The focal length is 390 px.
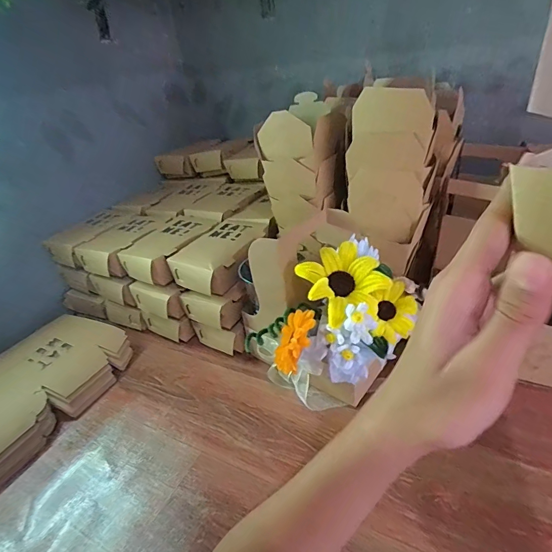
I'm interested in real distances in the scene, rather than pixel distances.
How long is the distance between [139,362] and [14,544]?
0.879ft

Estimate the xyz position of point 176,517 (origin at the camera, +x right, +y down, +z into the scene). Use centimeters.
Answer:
(-10.7, 25.9, 41.5)

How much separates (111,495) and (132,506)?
3.3 centimetres

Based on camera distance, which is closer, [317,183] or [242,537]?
[242,537]

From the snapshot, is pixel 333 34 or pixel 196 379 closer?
pixel 196 379

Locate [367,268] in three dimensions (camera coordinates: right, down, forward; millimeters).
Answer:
(103, -8, 438)

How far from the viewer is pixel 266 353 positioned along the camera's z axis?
55.9 cm

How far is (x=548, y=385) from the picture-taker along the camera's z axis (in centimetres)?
48.6

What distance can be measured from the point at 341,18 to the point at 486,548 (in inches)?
32.84

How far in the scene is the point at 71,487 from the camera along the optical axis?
0.46 m

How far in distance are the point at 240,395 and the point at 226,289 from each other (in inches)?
5.90

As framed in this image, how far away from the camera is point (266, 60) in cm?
84.5

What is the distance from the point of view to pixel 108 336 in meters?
0.63

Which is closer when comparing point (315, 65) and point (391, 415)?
point (391, 415)

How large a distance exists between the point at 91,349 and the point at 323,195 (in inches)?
16.56

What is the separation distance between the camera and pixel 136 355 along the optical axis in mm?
633

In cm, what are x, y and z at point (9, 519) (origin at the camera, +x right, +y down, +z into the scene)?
(-29.8, 27.3, 43.3)

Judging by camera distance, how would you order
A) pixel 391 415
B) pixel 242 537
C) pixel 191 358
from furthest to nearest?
pixel 191 358 → pixel 242 537 → pixel 391 415

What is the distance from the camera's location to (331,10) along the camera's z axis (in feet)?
2.41

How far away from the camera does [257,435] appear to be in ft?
1.60

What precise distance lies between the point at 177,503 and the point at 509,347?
40.1 centimetres

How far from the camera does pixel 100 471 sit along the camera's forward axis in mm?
470

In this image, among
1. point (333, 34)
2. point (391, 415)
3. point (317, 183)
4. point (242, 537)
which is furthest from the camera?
point (333, 34)
